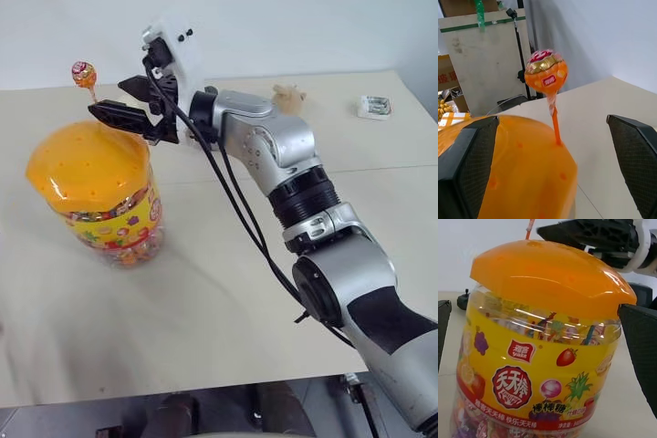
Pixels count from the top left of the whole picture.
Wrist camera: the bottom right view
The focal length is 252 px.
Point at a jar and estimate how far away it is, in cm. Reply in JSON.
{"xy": [530, 382], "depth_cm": 15.9}
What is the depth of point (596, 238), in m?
0.240
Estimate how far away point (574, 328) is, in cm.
15.4
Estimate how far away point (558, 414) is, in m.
0.168
